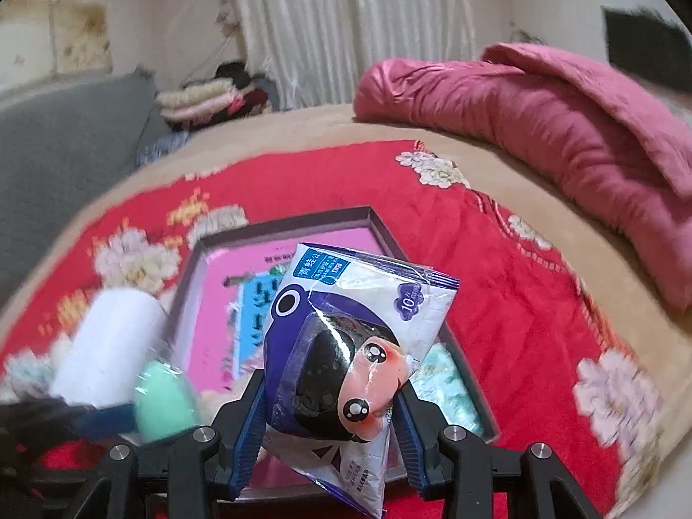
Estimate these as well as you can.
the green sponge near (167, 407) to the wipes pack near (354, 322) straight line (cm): 11
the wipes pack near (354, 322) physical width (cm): 5
